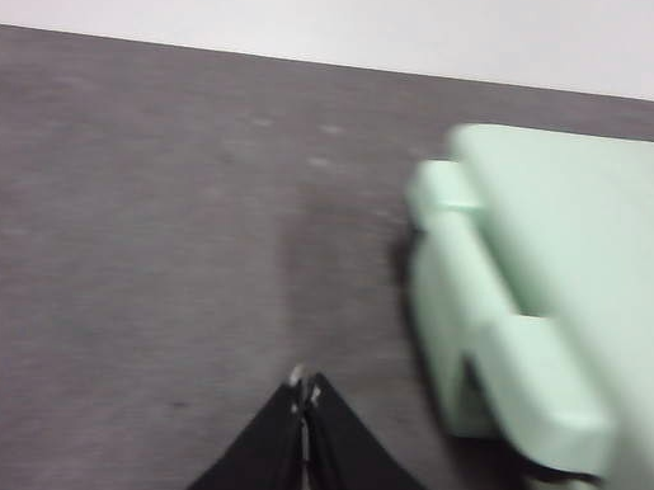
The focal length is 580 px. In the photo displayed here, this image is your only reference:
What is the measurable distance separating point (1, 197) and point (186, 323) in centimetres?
16.5

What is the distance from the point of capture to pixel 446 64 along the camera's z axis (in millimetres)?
709

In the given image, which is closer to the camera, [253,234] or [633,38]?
[253,234]

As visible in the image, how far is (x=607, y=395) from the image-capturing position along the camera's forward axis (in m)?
0.180

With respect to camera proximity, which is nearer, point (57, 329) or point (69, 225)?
point (57, 329)

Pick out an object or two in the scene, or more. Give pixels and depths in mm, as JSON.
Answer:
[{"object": "flat mint-green griddle cover", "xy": [601, 281], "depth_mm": 222}]

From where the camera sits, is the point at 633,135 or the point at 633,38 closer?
the point at 633,135

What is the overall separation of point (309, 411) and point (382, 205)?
0.333m

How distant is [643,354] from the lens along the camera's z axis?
7.48 inches

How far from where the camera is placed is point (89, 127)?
1.509 feet

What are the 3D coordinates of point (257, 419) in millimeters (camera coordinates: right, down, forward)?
(-12, 30, 100)

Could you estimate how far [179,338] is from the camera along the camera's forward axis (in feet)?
0.933

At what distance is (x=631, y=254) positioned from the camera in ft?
0.787

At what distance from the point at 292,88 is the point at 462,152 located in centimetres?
33.1

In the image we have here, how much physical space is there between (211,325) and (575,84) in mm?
627

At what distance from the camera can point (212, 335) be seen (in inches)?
11.38

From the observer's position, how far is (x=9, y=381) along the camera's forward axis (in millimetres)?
247

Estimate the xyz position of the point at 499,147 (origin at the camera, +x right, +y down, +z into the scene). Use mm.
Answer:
(93, -52, 317)
